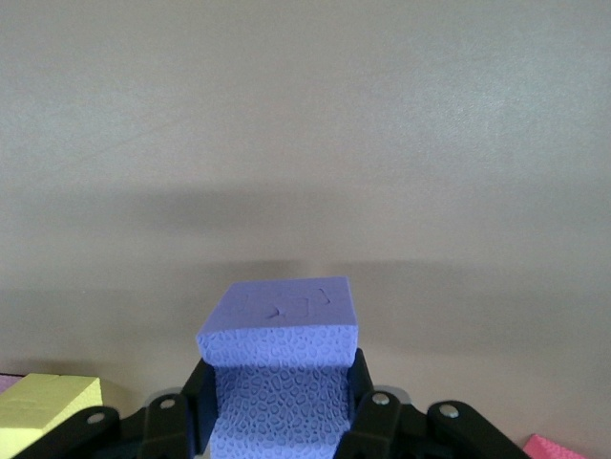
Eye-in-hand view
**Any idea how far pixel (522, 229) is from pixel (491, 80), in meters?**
Best guess: 0.101 m.

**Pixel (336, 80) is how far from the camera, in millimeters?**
243 mm from the camera.

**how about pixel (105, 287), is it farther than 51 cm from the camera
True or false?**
false

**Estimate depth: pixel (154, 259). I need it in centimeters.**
27.7 cm from the camera.

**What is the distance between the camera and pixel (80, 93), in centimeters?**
25.9 cm from the camera.

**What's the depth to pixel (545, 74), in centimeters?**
The camera is 23.1 cm from pixel (545, 74).

